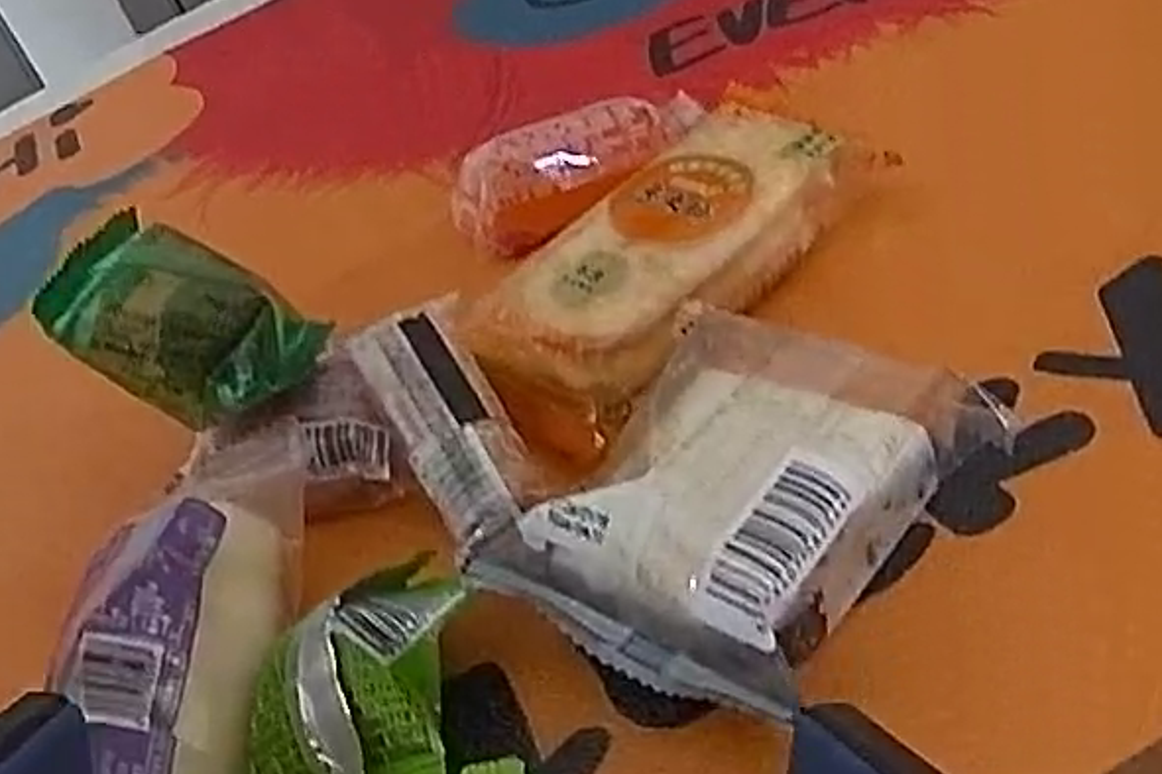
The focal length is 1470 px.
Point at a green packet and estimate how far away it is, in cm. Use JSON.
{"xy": [154, 309], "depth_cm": 28.9}
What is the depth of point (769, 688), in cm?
22.1
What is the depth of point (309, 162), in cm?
43.9
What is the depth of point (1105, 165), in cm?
30.1
